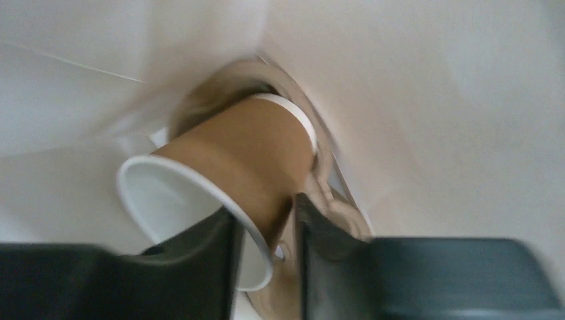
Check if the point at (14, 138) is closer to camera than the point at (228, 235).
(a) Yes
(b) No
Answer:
b
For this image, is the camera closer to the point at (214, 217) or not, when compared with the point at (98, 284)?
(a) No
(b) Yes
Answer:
a
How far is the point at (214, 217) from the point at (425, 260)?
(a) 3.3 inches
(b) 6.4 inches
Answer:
a
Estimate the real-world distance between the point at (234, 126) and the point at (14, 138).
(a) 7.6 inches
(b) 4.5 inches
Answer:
a
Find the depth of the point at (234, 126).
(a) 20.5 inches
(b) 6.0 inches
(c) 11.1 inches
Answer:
b
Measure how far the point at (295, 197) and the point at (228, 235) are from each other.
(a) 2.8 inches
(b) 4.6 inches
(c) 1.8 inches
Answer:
c
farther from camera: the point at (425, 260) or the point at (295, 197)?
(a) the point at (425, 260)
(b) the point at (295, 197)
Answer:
b
